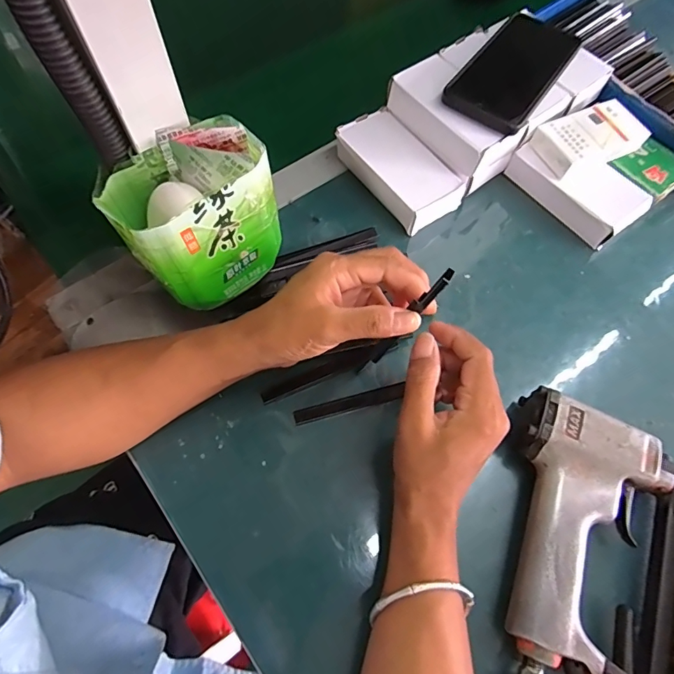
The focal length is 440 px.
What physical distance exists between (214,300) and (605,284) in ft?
1.154

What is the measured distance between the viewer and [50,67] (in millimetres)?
240

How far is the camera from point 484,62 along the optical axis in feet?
1.401

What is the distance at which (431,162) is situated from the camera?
1.390 ft

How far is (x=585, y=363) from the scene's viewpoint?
14.95 inches

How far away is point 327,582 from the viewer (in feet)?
0.989

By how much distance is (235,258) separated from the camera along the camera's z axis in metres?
0.316

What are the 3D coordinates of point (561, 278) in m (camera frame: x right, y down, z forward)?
(0.211, -0.055, 0.415)

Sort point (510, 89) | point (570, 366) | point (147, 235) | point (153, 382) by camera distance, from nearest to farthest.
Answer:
point (147, 235)
point (153, 382)
point (570, 366)
point (510, 89)

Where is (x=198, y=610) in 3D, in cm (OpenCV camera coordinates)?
(-15.6, 30.9, 50.2)

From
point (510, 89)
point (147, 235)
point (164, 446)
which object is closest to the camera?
point (147, 235)

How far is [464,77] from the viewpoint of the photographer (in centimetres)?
41.3

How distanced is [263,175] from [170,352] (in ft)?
0.434

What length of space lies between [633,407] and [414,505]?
0.225m

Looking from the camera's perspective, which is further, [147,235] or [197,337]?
[197,337]

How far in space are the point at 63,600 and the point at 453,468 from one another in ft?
1.244

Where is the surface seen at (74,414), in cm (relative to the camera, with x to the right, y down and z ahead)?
(-17.2, 5.1, 29.1)

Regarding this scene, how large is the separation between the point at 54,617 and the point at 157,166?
15.22 inches

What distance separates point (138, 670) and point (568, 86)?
0.657m

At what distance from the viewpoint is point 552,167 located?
0.424 metres

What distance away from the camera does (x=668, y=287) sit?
0.413 meters

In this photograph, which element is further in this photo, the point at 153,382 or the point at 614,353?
the point at 614,353

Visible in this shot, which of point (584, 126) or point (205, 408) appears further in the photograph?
point (584, 126)
